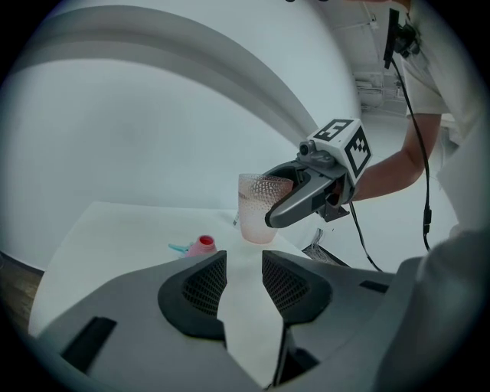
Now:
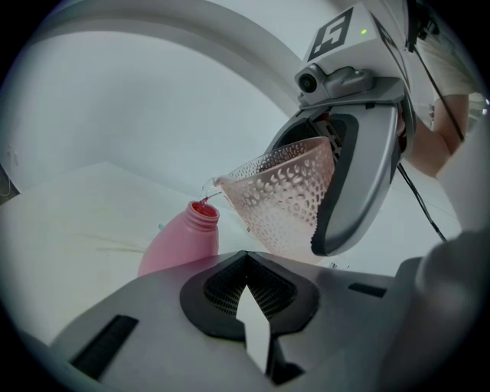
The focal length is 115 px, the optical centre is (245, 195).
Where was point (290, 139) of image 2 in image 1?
moved
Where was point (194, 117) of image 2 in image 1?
[160, 137]
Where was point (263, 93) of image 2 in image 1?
[221, 94]
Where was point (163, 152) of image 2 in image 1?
[142, 177]
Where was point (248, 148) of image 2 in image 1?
[218, 152]
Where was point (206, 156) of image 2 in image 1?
[181, 170]
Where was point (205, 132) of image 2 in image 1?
[175, 148]
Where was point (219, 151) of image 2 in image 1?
[192, 162]
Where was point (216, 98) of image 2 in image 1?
[176, 112]
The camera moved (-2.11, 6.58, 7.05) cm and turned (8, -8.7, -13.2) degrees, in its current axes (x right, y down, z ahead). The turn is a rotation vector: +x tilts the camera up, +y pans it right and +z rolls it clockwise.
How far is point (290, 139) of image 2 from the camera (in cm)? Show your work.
Same point in image 1: it moved, so can't triangulate
Depth by eye ≈ 12.5 cm
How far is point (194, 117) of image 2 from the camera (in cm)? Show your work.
Same point in image 1: (160, 137)
Lens distortion: too large to triangulate
Depth by eye ≈ 38.4 cm
